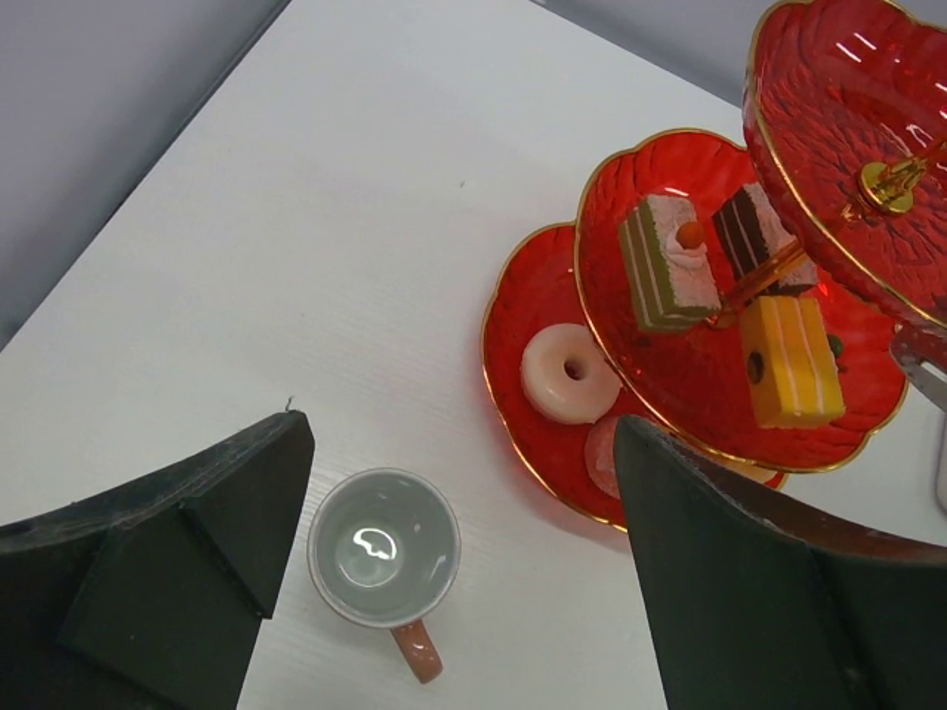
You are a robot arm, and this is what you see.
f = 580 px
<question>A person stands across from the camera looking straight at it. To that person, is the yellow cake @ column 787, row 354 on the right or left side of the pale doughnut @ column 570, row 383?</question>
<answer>left</answer>
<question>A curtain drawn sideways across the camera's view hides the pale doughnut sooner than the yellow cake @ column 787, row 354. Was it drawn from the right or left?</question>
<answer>left</answer>
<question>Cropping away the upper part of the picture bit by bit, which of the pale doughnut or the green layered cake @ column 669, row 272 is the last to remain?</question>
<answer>the pale doughnut</answer>
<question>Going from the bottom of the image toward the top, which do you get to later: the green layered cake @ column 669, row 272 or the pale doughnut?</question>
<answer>the green layered cake</answer>
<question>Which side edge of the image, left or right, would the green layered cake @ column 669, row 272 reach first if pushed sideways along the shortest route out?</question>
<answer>right</answer>
